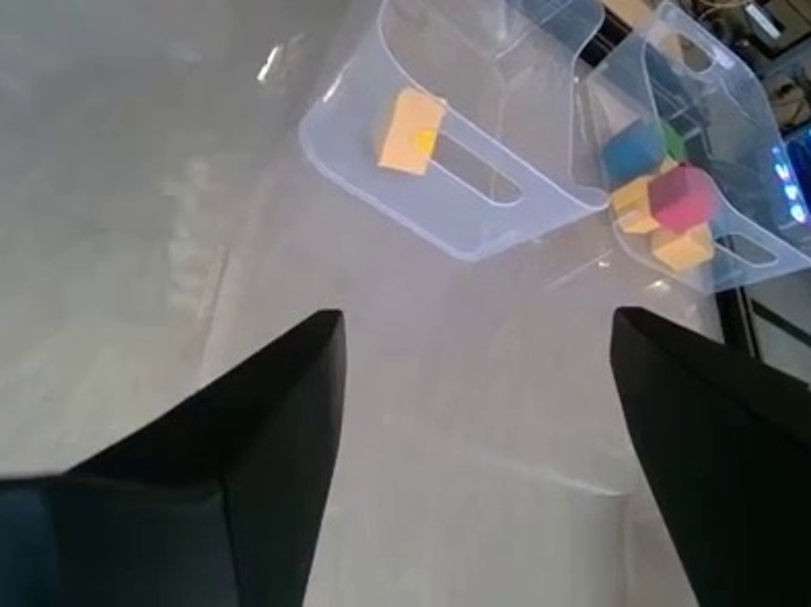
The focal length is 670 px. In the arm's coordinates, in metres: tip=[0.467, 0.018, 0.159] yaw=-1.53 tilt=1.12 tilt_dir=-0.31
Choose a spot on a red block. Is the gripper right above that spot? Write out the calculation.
Red block: pixel (684, 192)
Spot straight below the gripper: (147, 541)
Gap right in the image ≈ 0.263 m
Gap up in the image ≈ 0.229 m
Image right, in the arm's axes = (cos(yaw), sin(yaw)) = (cos(-1.53), sin(-1.53)) = (0.041, -0.999)
Image up, in the arm's axes = (-sin(yaw), cos(yaw)) = (0.999, 0.041)
Move = gap right × image right + gap up × image up = 0.263 × (0.041, -0.999) + 0.229 × (0.999, 0.041) = (0.240, -0.253) m
Target = tip + move = (0.467, 0.018) + (0.240, -0.253) = (0.707, -0.235) m
Length of the move = √(0.240² + (-0.253)²) = 0.349 m
Lined up (within 0.02 m)? 0.349 ≥ 0.02, so no
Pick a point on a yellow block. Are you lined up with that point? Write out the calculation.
Yellow block: pixel (408, 136)
Spot straight below the gripper: (147, 541)
Gap right in the image ≈ 0.055 m
Gap up in the image ≈ 0.163 m
Image right, in the arm's axes = (cos(yaw), sin(yaw)) = (cos(-1.53), sin(-1.53)) = (0.041, -0.999)
Image up, in the arm's axes = (-sin(yaw), cos(yaw)) = (0.999, 0.041)
Move = gap right × image right + gap up × image up = 0.055 × (0.041, -0.999) + 0.163 × (0.999, 0.041) = (0.165, -0.048) m
Target = tip + move = (0.467, 0.018) + (0.165, -0.048) = (0.632, -0.030) m
Length of the move = √(0.165² + (-0.048)²) = 0.172 m
Lined up (within 0.02 m)? 0.172 ≥ 0.02, so no
